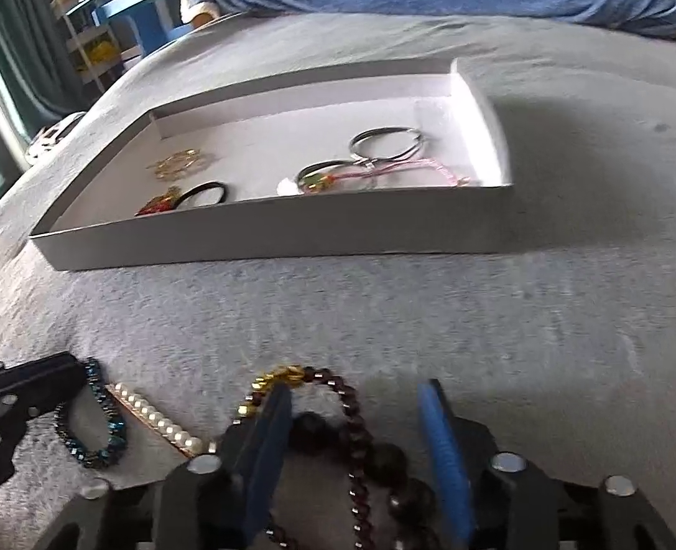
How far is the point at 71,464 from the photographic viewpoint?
122 millimetres

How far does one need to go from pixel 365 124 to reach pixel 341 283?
15.4 centimetres

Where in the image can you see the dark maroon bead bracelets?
(357, 512)

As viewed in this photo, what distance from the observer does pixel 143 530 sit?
0.06 meters

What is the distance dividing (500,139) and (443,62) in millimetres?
144

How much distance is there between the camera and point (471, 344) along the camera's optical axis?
13.4 cm

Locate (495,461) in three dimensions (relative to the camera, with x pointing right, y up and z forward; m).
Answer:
(0.034, -0.040, 0.070)

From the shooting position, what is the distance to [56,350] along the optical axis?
17.2cm

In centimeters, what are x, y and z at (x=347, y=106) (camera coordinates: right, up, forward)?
(0.7, 14.0, 29.6)

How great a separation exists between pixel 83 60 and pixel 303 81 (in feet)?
6.92

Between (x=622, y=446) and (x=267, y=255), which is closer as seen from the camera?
(x=622, y=446)

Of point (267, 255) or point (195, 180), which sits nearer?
point (267, 255)

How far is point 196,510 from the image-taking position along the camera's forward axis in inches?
2.33

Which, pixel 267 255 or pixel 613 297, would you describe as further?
pixel 267 255

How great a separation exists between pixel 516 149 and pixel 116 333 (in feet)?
0.85

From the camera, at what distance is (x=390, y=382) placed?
0.13 meters

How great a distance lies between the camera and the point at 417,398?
0.407ft

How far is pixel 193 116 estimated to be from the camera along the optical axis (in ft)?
1.06
